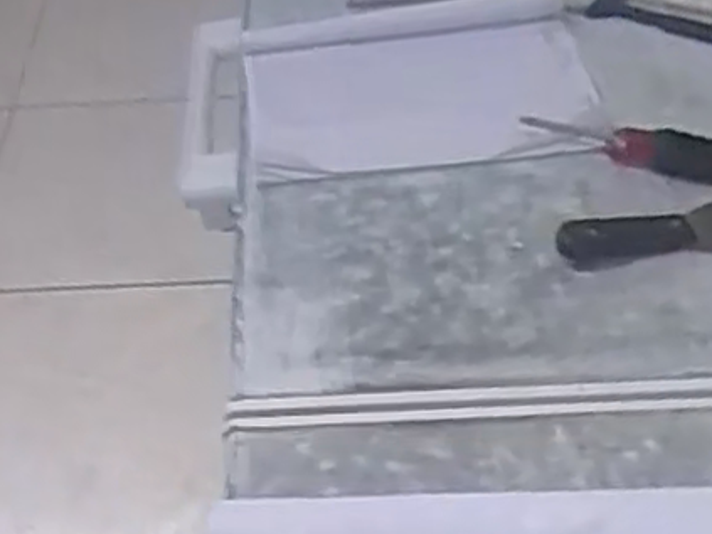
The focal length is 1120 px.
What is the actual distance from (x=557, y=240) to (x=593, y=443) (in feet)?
0.632

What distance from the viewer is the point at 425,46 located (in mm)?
1081

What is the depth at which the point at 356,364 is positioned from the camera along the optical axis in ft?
2.534

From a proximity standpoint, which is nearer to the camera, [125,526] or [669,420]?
[669,420]

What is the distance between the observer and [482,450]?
0.714 metres

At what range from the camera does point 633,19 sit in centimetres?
109.6

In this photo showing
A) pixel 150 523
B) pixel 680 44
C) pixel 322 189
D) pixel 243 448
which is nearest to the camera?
pixel 243 448

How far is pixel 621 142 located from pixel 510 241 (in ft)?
0.466

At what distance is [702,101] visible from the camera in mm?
1024

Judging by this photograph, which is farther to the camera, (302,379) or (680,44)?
(680,44)

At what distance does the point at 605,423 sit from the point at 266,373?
22.3cm

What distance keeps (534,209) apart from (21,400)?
1.410 metres

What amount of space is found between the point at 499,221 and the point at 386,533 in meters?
0.315

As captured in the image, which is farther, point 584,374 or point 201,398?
point 201,398

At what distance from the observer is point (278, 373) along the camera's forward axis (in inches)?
29.68

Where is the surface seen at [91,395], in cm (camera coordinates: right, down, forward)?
(-48.4, 23.4, 201.7)

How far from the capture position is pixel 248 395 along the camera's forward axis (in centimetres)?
74.7

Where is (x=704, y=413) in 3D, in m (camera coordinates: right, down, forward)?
(0.224, 0.095, 0.742)

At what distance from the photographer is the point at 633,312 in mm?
813

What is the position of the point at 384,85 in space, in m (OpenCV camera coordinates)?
(0.027, -0.178, 1.112)

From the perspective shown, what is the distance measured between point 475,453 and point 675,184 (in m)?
0.322

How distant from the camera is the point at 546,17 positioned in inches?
43.00

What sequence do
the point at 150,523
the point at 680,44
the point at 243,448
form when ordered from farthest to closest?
the point at 150,523, the point at 680,44, the point at 243,448
